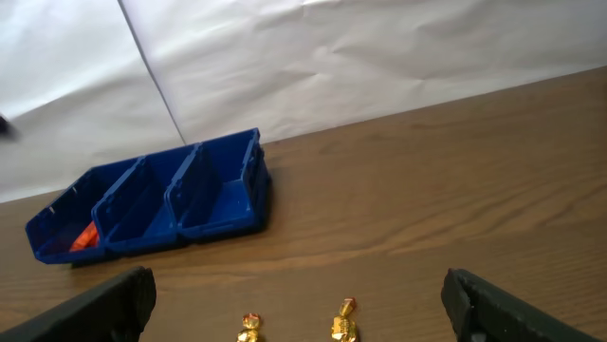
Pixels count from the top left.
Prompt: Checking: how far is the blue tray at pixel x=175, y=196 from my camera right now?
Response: Roughly 37.9 centimetres from the viewpoint.

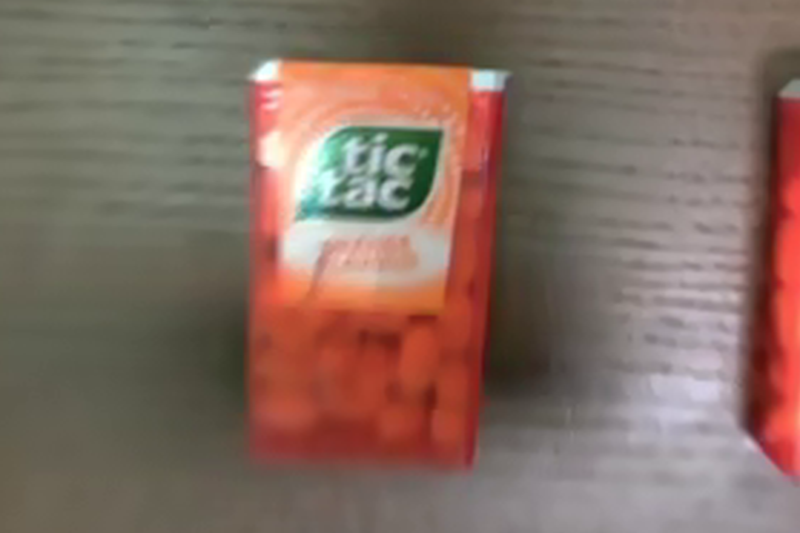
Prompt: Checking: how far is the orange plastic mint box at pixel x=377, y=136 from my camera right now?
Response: Roughly 13.4 centimetres from the viewpoint.

